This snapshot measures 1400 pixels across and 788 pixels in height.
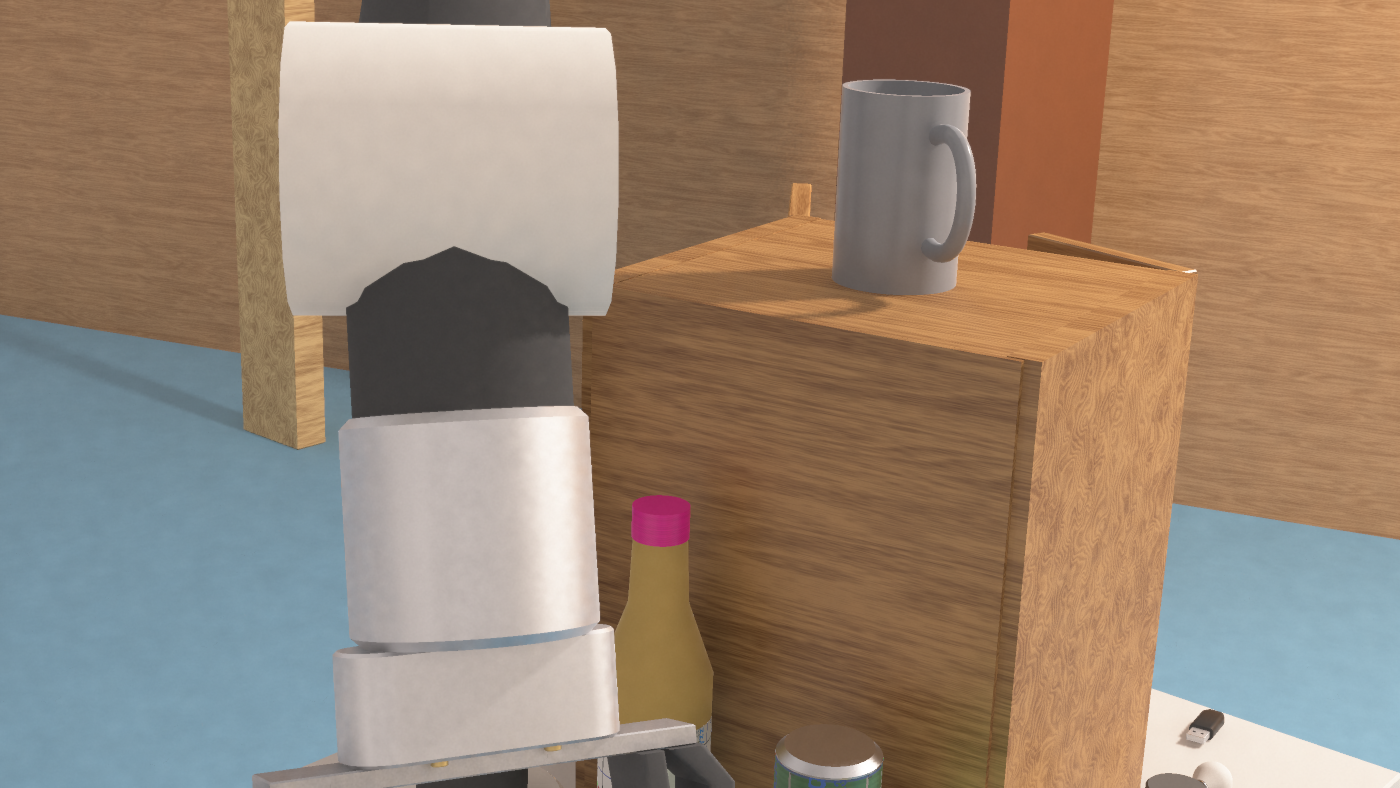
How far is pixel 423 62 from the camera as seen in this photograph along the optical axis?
1.648ft

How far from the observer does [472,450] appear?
498mm

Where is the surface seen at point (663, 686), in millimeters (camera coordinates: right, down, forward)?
(-19, 150, 952)

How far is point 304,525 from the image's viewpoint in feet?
11.82

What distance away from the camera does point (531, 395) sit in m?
0.51

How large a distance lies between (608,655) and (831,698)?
1.495 feet

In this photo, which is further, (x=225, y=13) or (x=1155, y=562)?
(x=225, y=13)

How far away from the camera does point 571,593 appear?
1.680 feet

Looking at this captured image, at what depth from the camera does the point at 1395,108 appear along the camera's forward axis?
11.587 ft

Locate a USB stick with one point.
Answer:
(1205, 726)

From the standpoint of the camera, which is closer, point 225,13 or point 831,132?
point 831,132

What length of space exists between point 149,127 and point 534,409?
14.576 feet

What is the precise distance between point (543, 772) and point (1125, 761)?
0.35 meters

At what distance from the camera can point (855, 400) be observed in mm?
926

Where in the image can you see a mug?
[902,186]

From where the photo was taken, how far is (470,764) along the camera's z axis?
51.9cm

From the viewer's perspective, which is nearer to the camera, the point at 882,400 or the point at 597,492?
the point at 882,400

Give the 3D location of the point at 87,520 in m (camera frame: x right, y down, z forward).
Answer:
(-1.182, 0.244, 3.590)

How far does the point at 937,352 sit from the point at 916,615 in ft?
0.45
